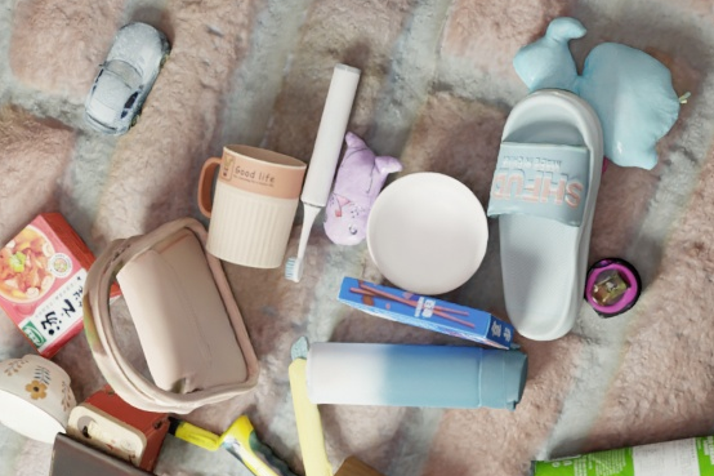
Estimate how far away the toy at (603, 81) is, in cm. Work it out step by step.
Opposite edges: (522, 46), (654, 167)
Actual size: about 16.9 cm
Size in pixels = sqrt((654 - 522)^2 + (167 - 46)^2) = 179 px
Focal length: about 1180 px
Distance = focal length * actual size / size in pixels = 1180 * 16.9 / 179 = 111.4 cm
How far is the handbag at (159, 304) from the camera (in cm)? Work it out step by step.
Opposite edges: (127, 237), (190, 412)
Actual size: about 17.9 cm
Size in pixels = sqrt((190 - 127)^2 + (412 - 237)^2) = 186 px
Distance = focal length * actual size / size in pixels = 1180 * 17.9 / 186 = 113.6 cm
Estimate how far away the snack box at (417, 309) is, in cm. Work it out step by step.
Opposite edges: (339, 289), (513, 336)
Actual size: about 17.5 cm
Size in pixels = sqrt((513 - 339)^2 + (336 - 289)^2) = 180 px
Distance = focal length * actual size / size in pixels = 1180 * 17.5 / 180 = 114.7 cm
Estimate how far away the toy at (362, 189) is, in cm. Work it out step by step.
Opposite edges: (373, 151), (327, 237)
Actual size: about 9.7 cm
Size in pixels = sqrt((373 - 327)^2 + (237 - 151)^2) = 98 px
Distance = focal length * actual size / size in pixels = 1180 * 9.7 / 98 = 116.8 cm
